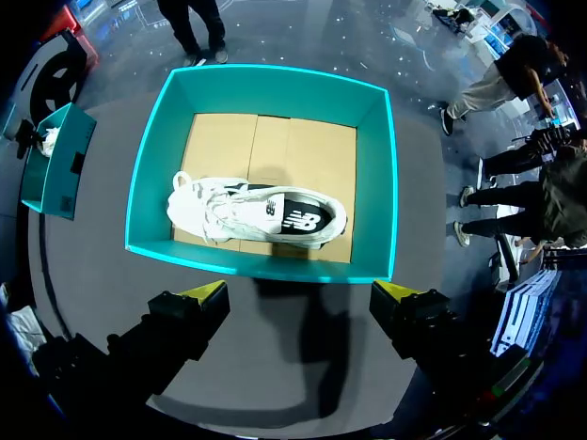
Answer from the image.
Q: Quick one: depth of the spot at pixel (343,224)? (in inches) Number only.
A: 9.7
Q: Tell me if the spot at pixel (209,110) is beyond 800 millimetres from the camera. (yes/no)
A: No.
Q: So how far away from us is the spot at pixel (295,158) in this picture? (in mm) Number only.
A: 372
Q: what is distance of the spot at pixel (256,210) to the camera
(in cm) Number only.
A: 26.0
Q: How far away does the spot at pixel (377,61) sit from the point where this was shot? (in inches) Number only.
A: 52.4
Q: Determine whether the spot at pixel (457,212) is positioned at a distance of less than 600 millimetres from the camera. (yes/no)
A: No.
